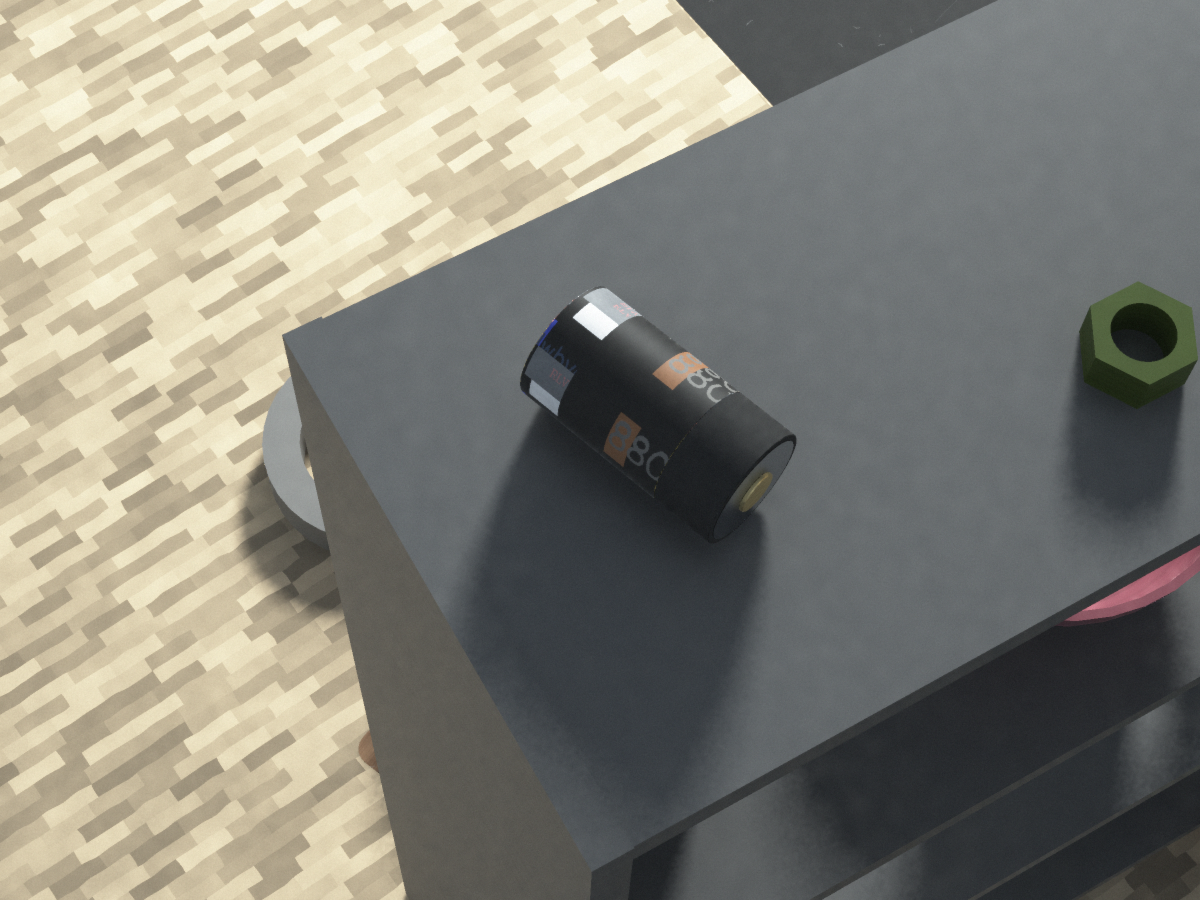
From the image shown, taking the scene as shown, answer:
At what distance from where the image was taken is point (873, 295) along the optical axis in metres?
0.577

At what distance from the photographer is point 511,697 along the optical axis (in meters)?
0.526

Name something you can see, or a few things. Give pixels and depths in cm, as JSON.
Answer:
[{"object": "battery", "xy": [657, 413], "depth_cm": 52.5}]

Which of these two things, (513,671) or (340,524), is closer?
(513,671)

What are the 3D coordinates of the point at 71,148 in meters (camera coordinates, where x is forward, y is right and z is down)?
(1.236, -0.293, -0.167)

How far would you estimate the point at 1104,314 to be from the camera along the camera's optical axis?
560 millimetres

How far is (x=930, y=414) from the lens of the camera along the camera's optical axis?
56.2 cm

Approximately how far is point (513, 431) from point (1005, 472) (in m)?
0.123

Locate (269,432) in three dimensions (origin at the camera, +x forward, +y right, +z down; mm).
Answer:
(1134, -168, -9)

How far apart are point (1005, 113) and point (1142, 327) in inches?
2.88

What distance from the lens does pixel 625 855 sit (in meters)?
0.512

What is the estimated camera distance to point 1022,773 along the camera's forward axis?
706 mm

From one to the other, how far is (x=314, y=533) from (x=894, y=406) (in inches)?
23.69

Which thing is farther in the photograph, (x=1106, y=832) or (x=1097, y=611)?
(x=1106, y=832)

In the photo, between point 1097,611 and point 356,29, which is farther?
point 356,29

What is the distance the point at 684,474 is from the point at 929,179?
0.409 ft

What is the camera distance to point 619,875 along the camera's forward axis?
1.724 ft

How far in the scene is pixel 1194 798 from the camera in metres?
1.073
